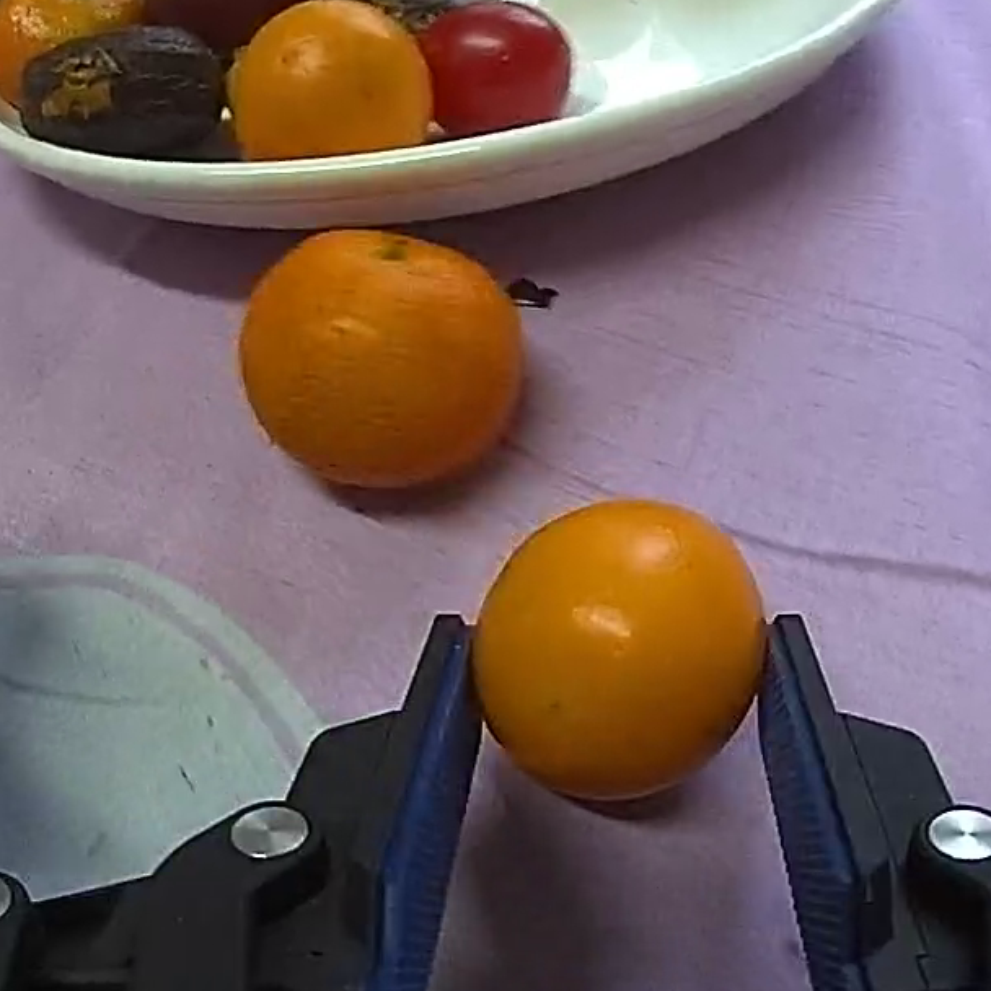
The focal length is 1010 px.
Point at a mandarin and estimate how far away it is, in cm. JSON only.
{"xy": [382, 356], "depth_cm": 13.9}
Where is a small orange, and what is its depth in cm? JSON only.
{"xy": [620, 647], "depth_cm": 10.4}
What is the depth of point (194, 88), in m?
0.177
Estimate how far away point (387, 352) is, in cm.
13.9
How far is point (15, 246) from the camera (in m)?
0.200
